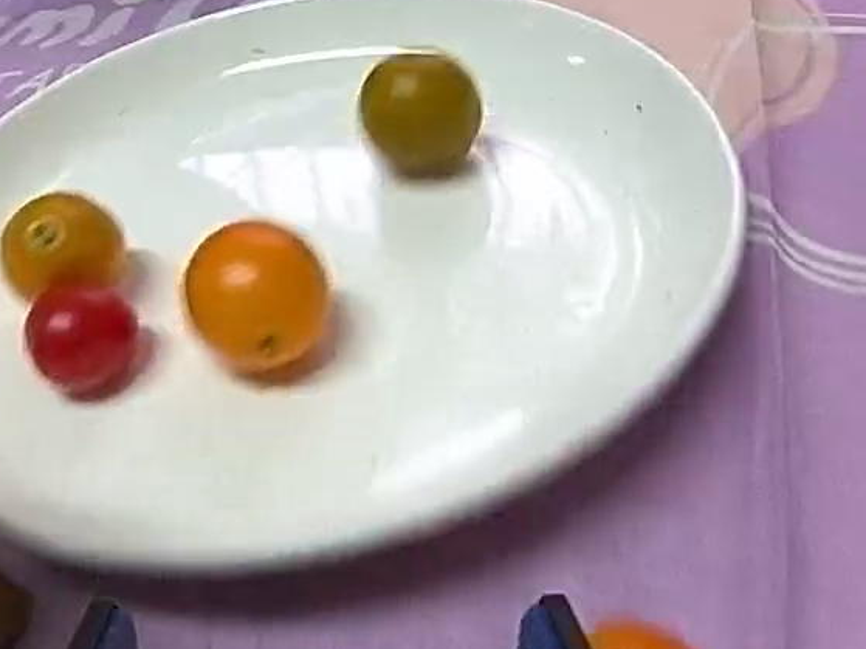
**If a robot told to pick up whichever of the small orange at column 256, row 288 or the small red tomato at column 84, row 330 is on the right grabbed the wrong one, which did it grab?**
The small red tomato

**If the small red tomato at column 84, row 330 and the small orange at column 256, row 288 were packed into a tray keeping their left-to-right order from the photo, which end would the small orange at column 256, row 288 go in, left or right?**
Right

